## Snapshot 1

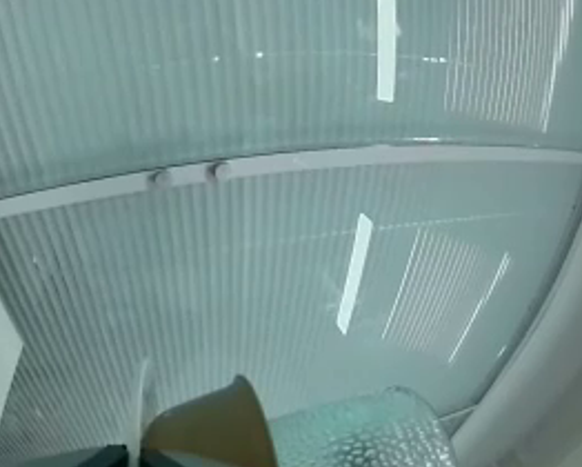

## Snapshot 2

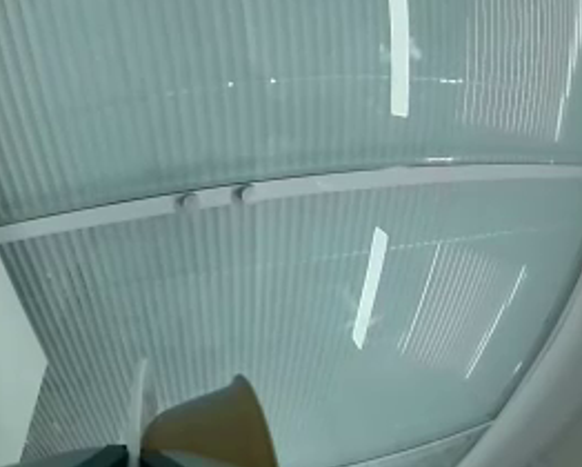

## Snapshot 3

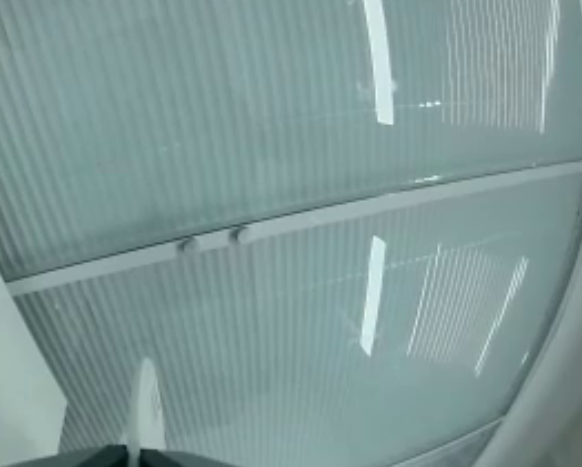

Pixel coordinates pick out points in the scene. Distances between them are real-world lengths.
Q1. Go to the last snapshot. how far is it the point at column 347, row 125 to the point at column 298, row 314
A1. That's roughly 40 cm.

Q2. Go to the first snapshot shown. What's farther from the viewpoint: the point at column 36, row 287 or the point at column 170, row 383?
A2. The point at column 170, row 383 is more distant.

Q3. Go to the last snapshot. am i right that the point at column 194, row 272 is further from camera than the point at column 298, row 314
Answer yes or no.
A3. no

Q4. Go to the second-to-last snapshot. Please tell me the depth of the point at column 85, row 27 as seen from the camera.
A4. It's 40 cm away.

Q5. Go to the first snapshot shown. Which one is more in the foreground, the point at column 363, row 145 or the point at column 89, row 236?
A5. The point at column 89, row 236 is the nearer one.

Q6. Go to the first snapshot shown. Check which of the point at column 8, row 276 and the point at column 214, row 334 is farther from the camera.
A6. The point at column 214, row 334 lies farther out.

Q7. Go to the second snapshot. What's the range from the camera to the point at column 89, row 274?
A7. Its depth is about 54 cm.

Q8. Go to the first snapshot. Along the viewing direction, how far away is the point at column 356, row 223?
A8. Approximately 76 cm.

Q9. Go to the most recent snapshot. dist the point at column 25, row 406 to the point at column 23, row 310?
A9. The distance is about 21 cm.

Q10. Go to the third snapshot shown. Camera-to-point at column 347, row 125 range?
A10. The point at column 347, row 125 sits about 66 cm away.

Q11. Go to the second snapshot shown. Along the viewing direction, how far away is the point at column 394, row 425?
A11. Maybe 120 cm.

